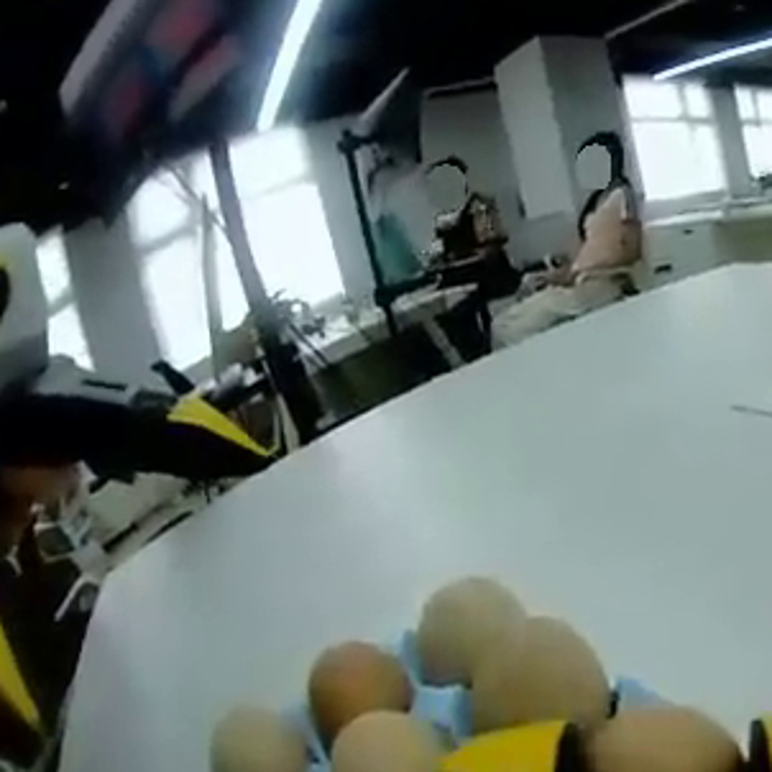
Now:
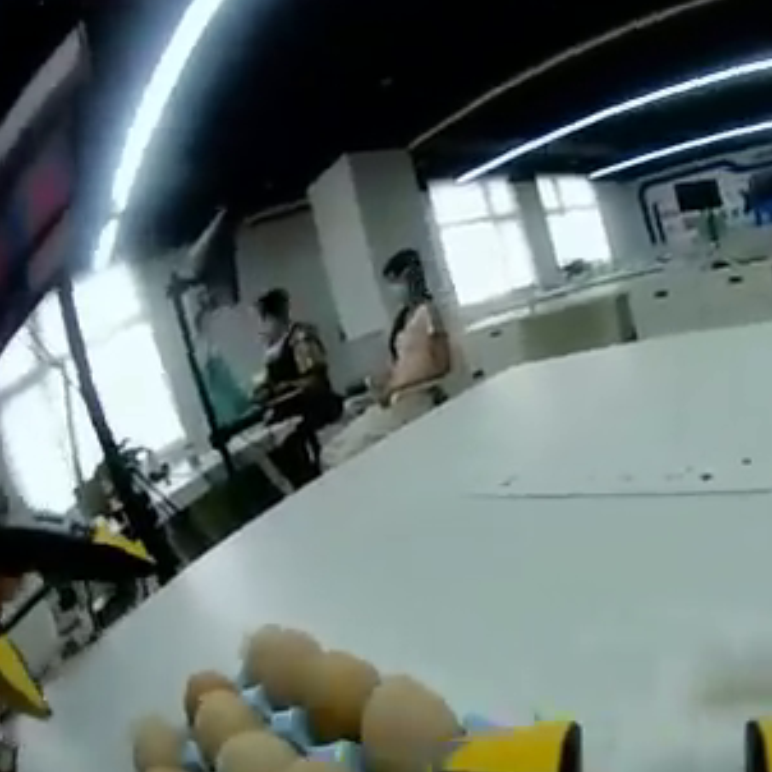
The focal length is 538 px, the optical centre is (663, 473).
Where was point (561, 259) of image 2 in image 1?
[755, 170]
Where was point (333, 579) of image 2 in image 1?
[544, 485]
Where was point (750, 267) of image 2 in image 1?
out of view
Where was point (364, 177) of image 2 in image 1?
[556, 62]
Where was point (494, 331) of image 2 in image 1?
[685, 228]
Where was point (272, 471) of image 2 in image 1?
[438, 336]
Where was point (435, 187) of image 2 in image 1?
[630, 82]
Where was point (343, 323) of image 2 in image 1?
[524, 201]
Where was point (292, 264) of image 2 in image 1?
[475, 136]
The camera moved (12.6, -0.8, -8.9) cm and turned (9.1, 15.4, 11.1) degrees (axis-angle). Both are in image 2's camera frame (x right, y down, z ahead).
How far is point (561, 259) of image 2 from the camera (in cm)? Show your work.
In image 1: (755, 170)
Lens distortion: too large to triangulate
Depth by eye: about 581.3 cm
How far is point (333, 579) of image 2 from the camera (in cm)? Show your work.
In image 1: (544, 485)
Lens distortion: too large to triangulate
Depth by eye: about 38.8 cm
